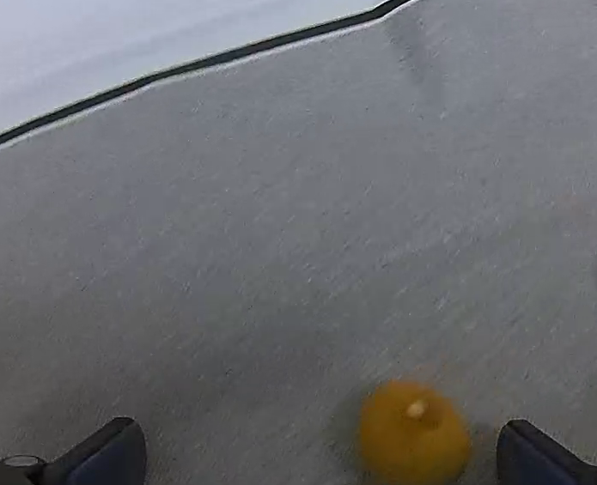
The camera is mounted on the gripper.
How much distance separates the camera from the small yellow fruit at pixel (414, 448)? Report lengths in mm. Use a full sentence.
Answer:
In camera coordinates, the small yellow fruit at pixel (414, 448) has a depth of 135 mm.
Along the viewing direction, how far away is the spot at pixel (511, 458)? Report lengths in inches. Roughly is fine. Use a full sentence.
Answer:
From the lens, the spot at pixel (511, 458) is about 5 in away.
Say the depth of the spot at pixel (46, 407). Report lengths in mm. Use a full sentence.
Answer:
The range from the camera to the spot at pixel (46, 407) is 155 mm.
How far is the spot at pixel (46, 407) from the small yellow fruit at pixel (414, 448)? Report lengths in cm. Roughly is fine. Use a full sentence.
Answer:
As the crow flies, the spot at pixel (46, 407) to the small yellow fruit at pixel (414, 448) is 9 cm.
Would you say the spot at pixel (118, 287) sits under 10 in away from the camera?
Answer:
yep
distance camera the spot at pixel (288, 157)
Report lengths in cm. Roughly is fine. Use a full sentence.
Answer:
In this image, the depth of the spot at pixel (288, 157) is roughly 18 cm.
